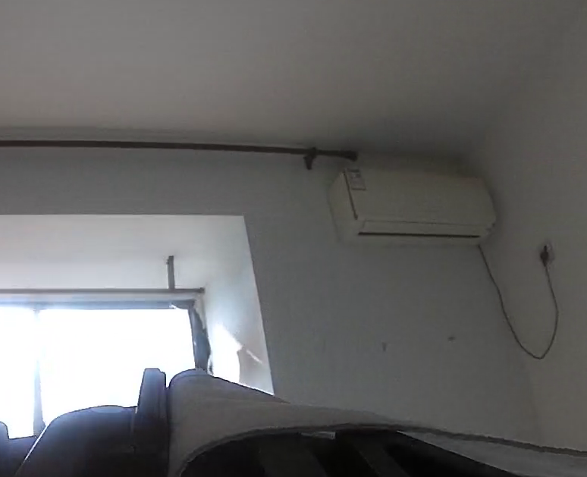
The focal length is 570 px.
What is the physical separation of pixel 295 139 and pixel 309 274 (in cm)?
56.7

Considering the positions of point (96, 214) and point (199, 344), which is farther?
point (199, 344)

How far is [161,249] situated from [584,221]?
168.6 centimetres

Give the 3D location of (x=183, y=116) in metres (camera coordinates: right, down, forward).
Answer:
(-0.401, -0.457, 2.058)

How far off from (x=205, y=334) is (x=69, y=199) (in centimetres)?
88.6

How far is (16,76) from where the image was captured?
167.9 cm

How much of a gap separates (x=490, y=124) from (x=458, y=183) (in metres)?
0.327

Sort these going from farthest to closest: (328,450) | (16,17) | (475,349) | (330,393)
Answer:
(475,349), (330,393), (16,17), (328,450)

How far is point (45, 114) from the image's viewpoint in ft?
6.104

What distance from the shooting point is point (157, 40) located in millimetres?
1731

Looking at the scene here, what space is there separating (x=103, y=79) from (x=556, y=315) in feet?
6.308

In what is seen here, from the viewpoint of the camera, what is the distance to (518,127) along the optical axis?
2328mm

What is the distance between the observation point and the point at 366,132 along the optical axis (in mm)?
2374

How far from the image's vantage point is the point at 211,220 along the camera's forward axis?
2.123 meters

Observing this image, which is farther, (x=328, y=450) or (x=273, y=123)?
(x=273, y=123)

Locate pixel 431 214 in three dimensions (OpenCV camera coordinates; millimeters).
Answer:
(576, -101, 2318)

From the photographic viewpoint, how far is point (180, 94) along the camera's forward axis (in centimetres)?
196.6

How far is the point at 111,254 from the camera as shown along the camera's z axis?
85.13 inches

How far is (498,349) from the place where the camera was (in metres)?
2.263

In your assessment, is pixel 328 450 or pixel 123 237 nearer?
pixel 328 450

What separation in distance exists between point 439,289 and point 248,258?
0.820m

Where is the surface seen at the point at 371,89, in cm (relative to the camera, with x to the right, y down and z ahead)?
(31.9, -57.5, 215.6)

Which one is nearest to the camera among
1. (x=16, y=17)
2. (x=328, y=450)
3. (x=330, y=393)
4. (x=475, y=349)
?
(x=328, y=450)
